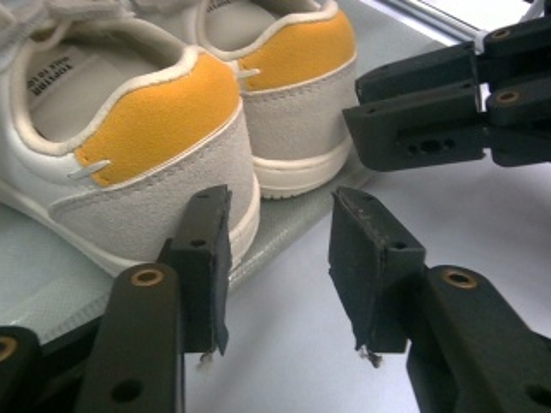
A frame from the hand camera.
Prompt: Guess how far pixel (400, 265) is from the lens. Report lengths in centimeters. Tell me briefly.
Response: Pixel (400, 265) sits 7.4 centimeters from the camera.

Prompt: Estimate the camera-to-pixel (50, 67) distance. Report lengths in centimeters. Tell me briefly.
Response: Along the camera's viewing axis, pixel (50, 67) is 11.2 centimeters out.

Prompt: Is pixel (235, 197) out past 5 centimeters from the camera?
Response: Yes

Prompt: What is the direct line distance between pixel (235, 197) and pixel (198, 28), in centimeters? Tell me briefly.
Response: The actual distance between pixel (235, 197) and pixel (198, 28) is close to 6.9 centimeters.

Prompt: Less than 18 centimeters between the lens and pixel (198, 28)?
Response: Yes

